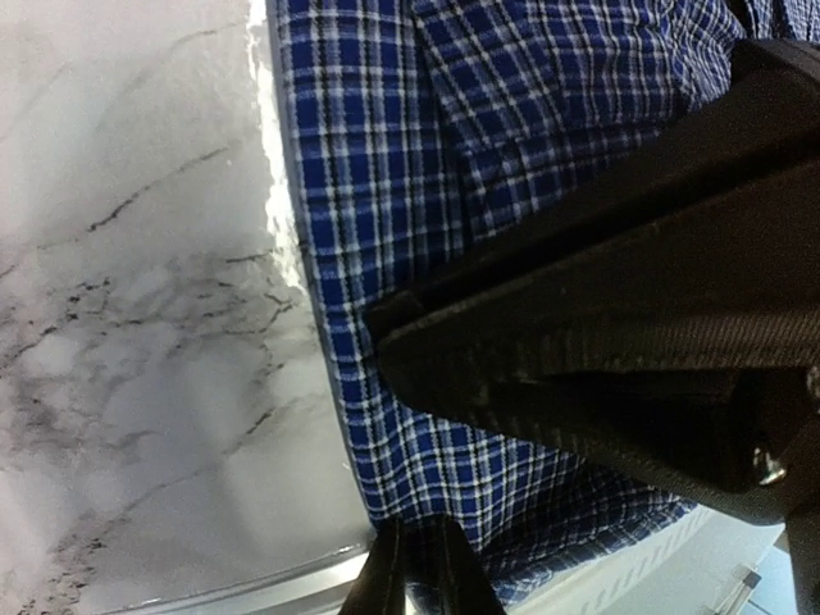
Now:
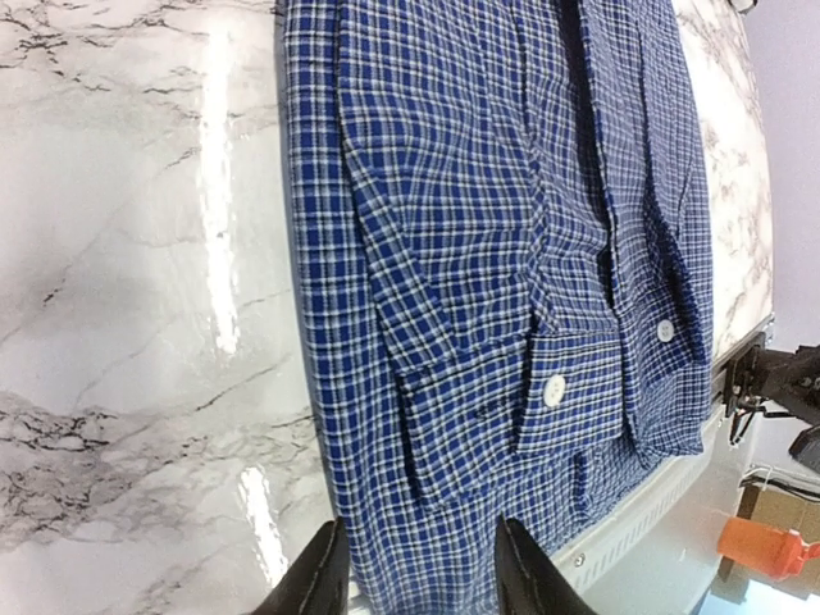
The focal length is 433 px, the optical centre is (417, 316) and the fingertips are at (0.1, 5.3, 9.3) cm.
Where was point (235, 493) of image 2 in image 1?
[167, 393]
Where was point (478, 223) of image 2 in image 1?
out of view
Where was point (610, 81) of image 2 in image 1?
out of view
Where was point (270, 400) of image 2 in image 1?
[220, 210]
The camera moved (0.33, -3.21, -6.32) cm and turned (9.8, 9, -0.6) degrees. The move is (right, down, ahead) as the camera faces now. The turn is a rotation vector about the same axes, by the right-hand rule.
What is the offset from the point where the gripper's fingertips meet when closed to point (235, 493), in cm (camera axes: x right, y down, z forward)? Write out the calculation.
Match in image 1: (167, 393)
Lens distortion: large, but it mostly cancels out here
With the camera's turn undone = (167, 393) rotated by (-9.8, -9, 0.6) degrees = (49, 484)
Disparity in x = 49 - 235 = -186 px
Pixels from centre = 49 - 417 = -368 px
Depth = (focal length × move right - pixels from centre × move ahead) / disparity = (433 × 0.33 - (-368) × (-6.32)) / (-186) = (142.89 - 2325.76) / (-186) = -2182.87 / (-186) = 11.7 cm
Right of the camera ≈ -5.7 cm
Down from the camera ≈ 5.5 cm
Offset = (right, down, depth) - fingertips = (-5.7, 5.5, 11.7) - (0.1, 5.3, 9.3) = (-5.8, 0.2, 2.4) cm
Between the fingers? no
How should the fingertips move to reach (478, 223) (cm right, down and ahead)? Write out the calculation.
Match in image 1: out of view, so can't triangulate
Estimated depth ≈ 13.8 cm
Right of the camera = (x - centre x) × depth / focal length = (478 - 417) × 13.8 / 433 = 1.9 cm
Down from the camera = (y - centre y) × depth / focal length = (223 - 316) × 13.8 / 433 = -3.0 cm
Offset = (right, down, depth) - fingertips = (1.9, -3.0, 13.8) - (0.1, 5.3, 9.3) = (1.8, -8.3, 4.5) cm
Between the fingers? no
